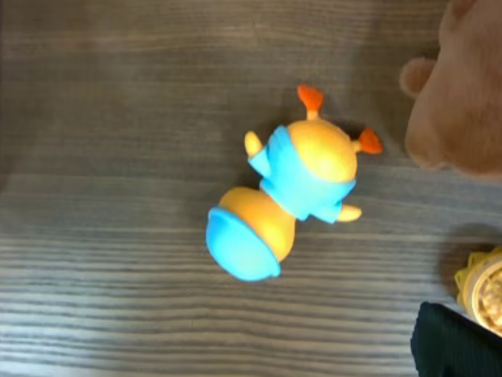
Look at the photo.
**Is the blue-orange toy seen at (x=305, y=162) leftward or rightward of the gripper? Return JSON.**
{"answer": "right"}

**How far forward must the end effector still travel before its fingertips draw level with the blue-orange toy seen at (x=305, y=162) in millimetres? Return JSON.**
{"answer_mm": 134}

